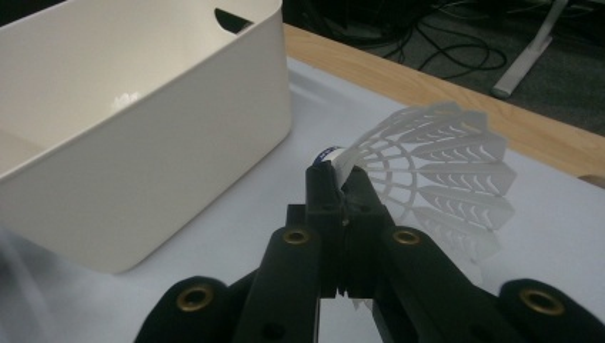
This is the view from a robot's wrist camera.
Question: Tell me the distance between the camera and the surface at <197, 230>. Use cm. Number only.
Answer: 29.5

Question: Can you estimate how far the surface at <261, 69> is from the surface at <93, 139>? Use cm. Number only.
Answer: 13.4

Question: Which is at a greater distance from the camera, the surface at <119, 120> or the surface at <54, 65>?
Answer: surface at <54, 65>

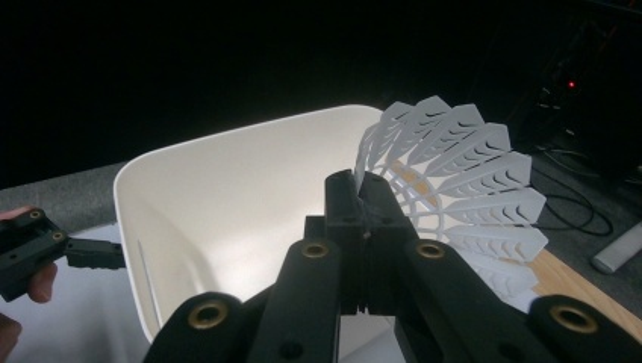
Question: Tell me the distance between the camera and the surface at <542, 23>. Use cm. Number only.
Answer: 108.1

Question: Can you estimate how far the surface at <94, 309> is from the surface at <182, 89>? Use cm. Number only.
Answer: 99.8

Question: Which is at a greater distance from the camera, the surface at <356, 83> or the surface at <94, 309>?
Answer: surface at <356, 83>

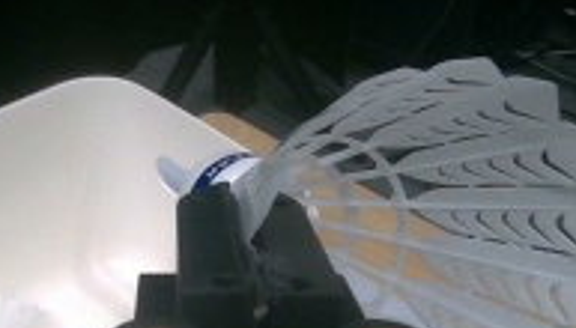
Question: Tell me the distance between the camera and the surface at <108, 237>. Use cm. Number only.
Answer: 41.5

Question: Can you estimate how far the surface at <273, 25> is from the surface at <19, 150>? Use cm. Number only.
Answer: 123.4

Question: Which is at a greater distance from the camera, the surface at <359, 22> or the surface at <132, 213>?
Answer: surface at <359, 22>

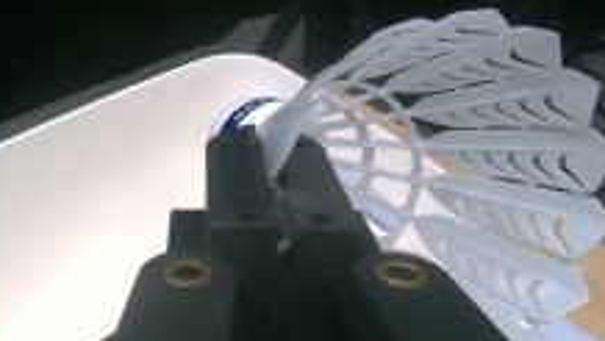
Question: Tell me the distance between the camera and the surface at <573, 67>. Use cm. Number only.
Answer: 173.9

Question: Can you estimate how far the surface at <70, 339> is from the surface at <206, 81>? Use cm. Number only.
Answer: 18.3

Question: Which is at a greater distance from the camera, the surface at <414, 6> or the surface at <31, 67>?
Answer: surface at <414, 6>

